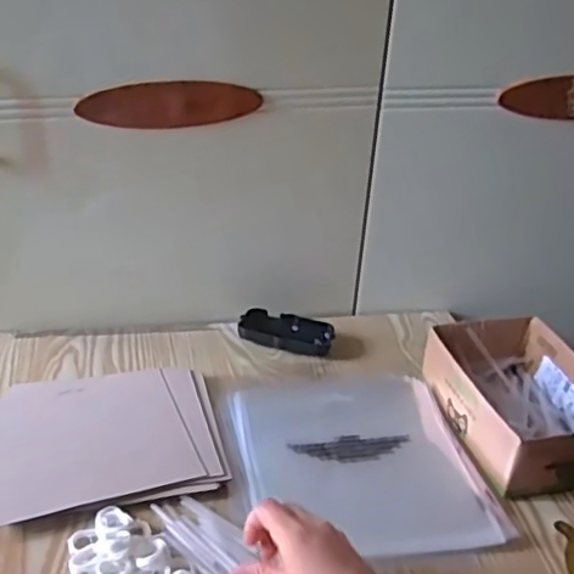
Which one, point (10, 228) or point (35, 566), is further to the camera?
point (10, 228)

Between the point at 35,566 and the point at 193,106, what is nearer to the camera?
the point at 35,566

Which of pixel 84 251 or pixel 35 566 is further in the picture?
pixel 84 251

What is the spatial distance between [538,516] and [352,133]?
1.408ft

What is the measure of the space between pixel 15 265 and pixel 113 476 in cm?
29.5

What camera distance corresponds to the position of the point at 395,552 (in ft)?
2.010

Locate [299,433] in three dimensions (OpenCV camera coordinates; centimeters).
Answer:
(1.1, 14.6, 70.5)

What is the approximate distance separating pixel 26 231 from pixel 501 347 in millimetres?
547

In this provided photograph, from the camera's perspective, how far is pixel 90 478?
2.065 ft

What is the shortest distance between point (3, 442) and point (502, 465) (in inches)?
18.29

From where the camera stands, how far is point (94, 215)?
0.784 meters

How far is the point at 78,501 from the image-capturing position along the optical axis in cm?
60.8

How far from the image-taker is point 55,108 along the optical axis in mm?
711

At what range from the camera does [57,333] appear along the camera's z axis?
32.73 inches

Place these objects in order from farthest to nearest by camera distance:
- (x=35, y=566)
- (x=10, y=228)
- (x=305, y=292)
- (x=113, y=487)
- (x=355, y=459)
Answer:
1. (x=305, y=292)
2. (x=10, y=228)
3. (x=355, y=459)
4. (x=113, y=487)
5. (x=35, y=566)

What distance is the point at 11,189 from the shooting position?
0.740 m

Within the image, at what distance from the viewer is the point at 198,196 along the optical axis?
785mm

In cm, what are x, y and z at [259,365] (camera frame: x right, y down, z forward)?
(-3.3, 9.0, 80.8)

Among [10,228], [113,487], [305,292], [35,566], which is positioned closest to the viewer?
[35,566]

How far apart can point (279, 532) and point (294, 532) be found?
0.012 metres

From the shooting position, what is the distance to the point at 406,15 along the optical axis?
1017 mm

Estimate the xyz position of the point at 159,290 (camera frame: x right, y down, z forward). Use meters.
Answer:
(-0.156, 0.004, 0.842)

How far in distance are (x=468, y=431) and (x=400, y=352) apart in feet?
0.557
